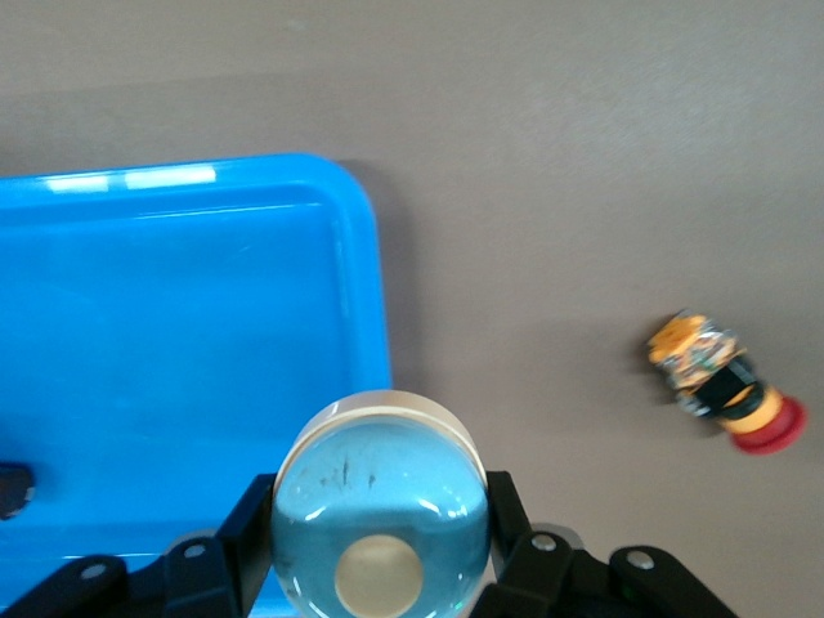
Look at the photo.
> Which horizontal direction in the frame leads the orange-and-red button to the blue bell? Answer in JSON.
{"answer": "left"}
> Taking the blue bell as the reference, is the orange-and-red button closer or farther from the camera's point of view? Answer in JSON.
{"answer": "farther"}
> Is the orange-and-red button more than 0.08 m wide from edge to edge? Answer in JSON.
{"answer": false}
